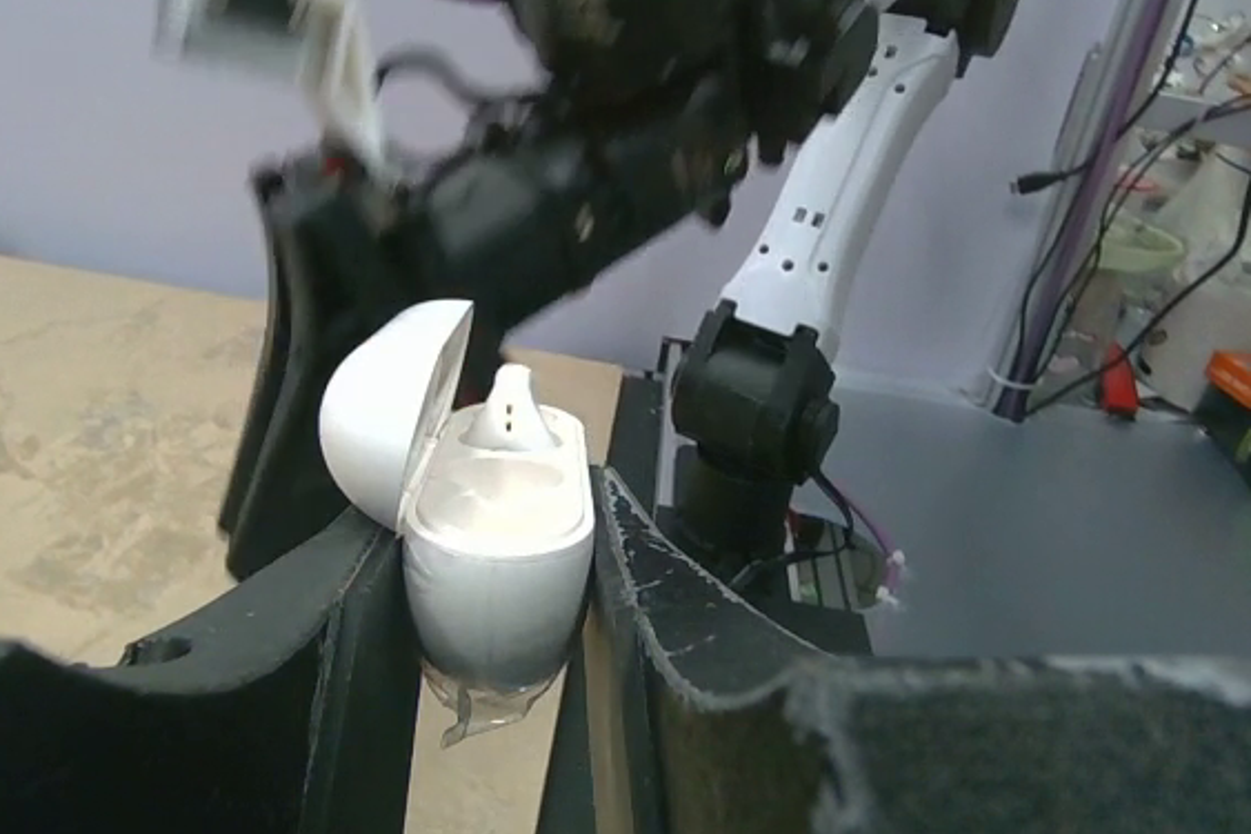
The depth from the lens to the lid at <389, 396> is 11 cm.
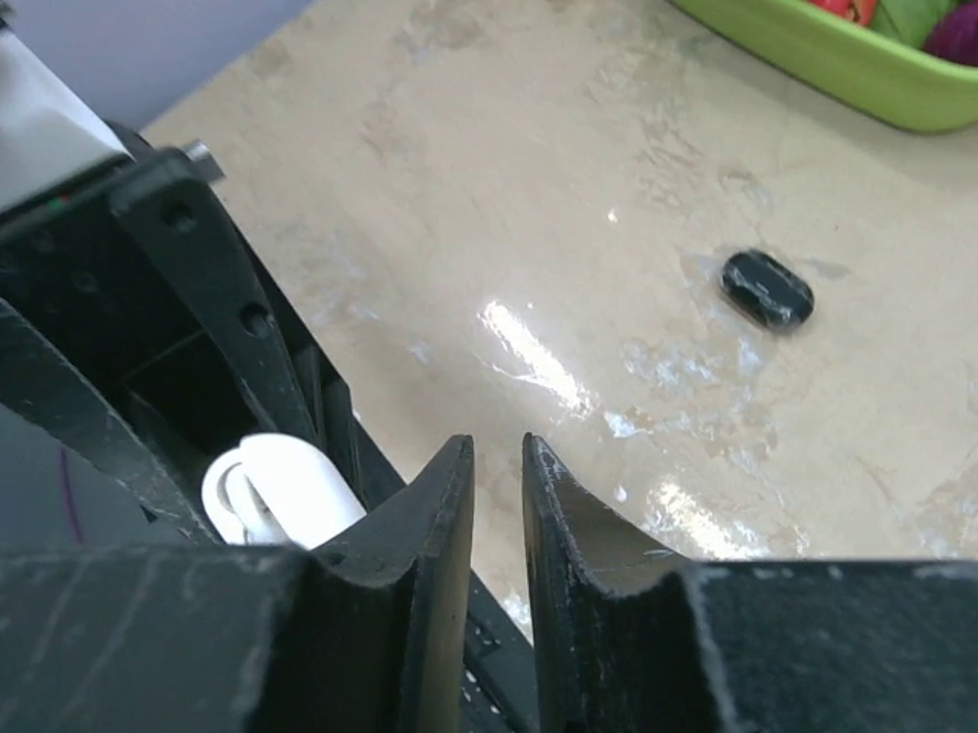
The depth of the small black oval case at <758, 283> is 41 cm.
